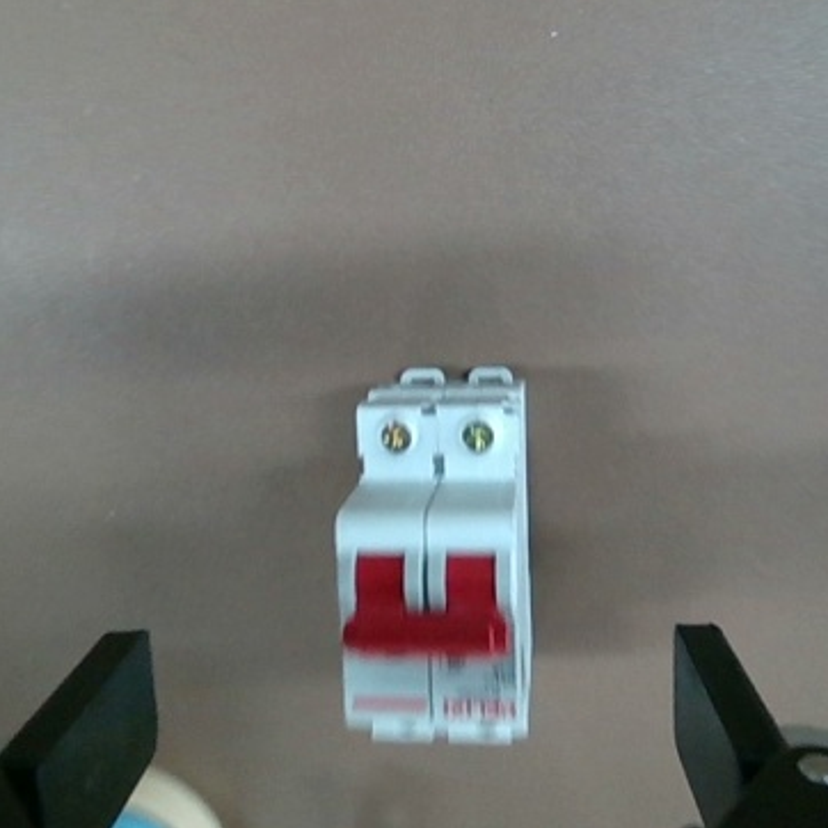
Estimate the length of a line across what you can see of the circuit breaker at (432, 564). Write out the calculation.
True span ~ 8.8 cm
Endpoints: (427, 368), (437, 738)
Span in the image = sqrt((437 - 427)**2 + (738 - 368)**2) = 370 px
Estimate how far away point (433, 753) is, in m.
0.248
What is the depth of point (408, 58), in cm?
22.4
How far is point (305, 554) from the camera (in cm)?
24.4
